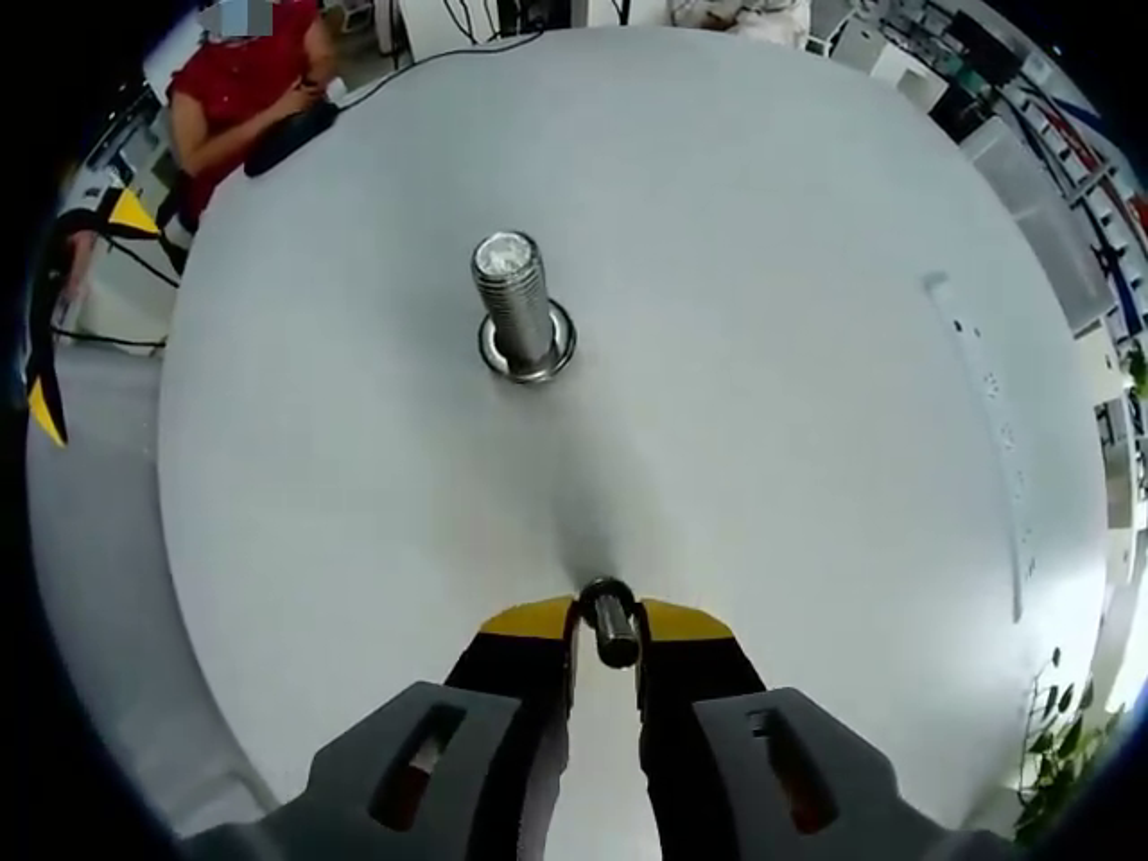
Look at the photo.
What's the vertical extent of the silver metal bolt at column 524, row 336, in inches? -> 2.7 in
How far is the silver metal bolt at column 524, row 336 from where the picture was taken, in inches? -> 4.7 in
